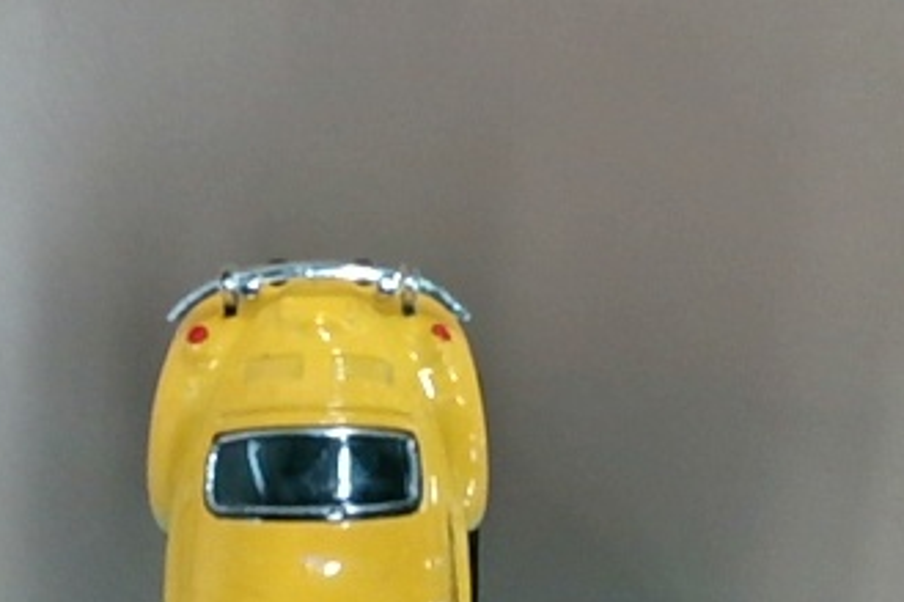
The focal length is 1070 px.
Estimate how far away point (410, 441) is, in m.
0.14
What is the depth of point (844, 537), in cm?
36.7
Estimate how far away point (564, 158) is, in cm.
32.5
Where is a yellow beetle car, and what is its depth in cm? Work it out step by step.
Position in the image: (314, 446)
Edge pixels: (166, 589), (471, 589)
Size in the image = 471 - 166 = 305 px
True size ≈ 4.1 cm
Depth = focal length * true size / size in the image = 1070 * 4.1 / 305 = 14.4 cm
